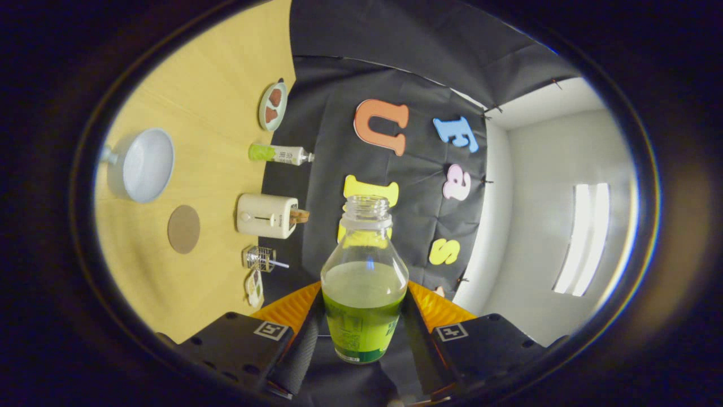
farther from camera: the surface at (497,116) or the surface at (282,182)? -> the surface at (497,116)
The surface at (475,282) or the surface at (225,167), farther from camera? -> the surface at (475,282)
Is the surface at (282,90) at a shallower depth than the surface at (497,286)? -> yep
Any idea how far the surface at (282,182) is from the surface at (225,167)? -> roughly 35.9 centimeters
Would you say the surface at (477,301) lies more than 86 centimeters from where the camera is? -> yep
